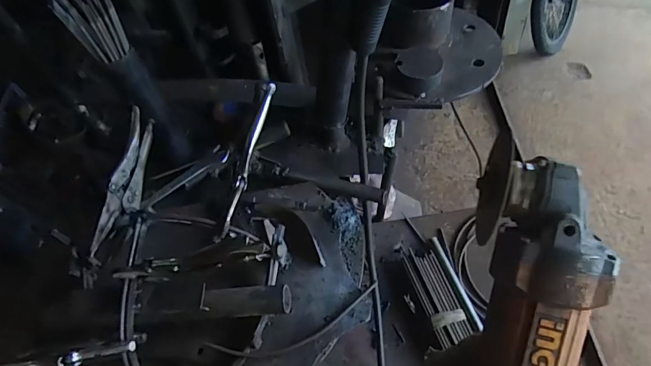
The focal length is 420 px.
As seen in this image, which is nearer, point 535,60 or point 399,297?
point 399,297

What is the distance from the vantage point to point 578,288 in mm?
266

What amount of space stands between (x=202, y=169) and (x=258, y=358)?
0.999ft

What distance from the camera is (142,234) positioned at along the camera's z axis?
1.505 ft

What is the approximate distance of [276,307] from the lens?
1.555ft

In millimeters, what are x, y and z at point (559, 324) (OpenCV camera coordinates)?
(153, 93, 276)

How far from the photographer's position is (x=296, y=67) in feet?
2.856

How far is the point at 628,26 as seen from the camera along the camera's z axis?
196.5cm

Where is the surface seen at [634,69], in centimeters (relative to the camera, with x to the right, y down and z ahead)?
(131.6, -48.4, 179.6)

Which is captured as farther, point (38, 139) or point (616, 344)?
point (38, 139)

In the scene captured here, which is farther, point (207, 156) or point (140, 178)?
point (207, 156)

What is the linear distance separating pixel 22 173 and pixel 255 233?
1.589 meters

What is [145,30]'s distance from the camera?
6.140ft

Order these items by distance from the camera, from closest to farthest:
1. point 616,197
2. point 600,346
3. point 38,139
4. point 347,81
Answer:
point 347,81
point 600,346
point 616,197
point 38,139

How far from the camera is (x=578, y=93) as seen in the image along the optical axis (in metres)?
1.739

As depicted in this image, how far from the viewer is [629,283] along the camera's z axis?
1.280 meters

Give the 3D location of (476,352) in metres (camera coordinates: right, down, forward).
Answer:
(0.115, 0.130, 0.323)

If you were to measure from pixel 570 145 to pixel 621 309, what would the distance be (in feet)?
2.051

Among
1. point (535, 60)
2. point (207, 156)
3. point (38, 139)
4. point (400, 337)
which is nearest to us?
point (207, 156)

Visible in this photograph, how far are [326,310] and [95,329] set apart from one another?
0.869 feet

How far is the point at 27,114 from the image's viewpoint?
1.662m

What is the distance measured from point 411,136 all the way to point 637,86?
1.000 m

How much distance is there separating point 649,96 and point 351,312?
1.838m
